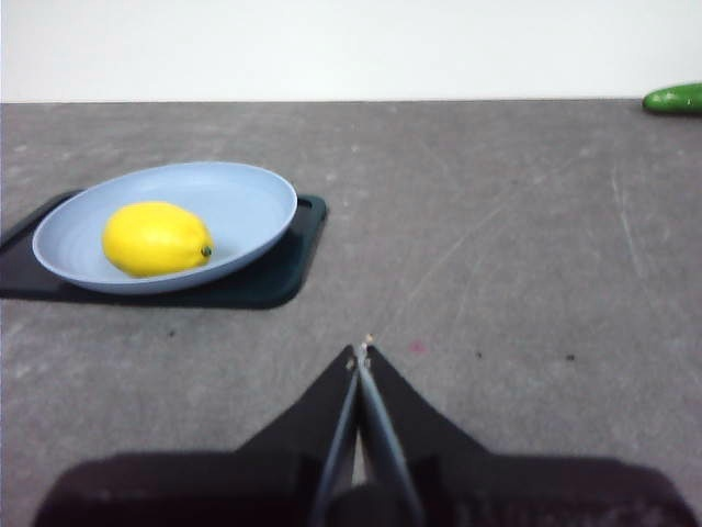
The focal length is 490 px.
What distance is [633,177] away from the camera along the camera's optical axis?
492mm

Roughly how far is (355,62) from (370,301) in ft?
1.63

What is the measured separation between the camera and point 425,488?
64mm

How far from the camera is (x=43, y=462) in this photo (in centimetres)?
24.9

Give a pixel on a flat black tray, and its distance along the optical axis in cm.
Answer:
(287, 269), 37.2 cm

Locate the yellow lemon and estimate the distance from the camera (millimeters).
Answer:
(158, 238), 328 millimeters

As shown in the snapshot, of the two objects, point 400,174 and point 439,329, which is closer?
point 439,329

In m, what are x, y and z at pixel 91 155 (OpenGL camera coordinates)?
(-0.322, 0.128, -0.597)

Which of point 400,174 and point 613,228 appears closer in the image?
point 613,228

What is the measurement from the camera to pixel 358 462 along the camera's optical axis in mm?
238

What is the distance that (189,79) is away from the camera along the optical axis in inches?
29.93

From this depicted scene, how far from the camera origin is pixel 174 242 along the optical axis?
331 millimetres

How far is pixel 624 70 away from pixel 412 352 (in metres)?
0.62

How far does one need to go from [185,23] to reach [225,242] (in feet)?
1.55

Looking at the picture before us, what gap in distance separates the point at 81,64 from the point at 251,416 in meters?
0.72

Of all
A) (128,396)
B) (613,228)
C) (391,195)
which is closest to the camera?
(128,396)

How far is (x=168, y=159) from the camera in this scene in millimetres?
579

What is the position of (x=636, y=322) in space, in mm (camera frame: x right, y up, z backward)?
(177, -39, -318)

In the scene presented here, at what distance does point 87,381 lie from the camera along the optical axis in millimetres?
294

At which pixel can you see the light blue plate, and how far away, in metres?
(247, 199), 0.450 metres
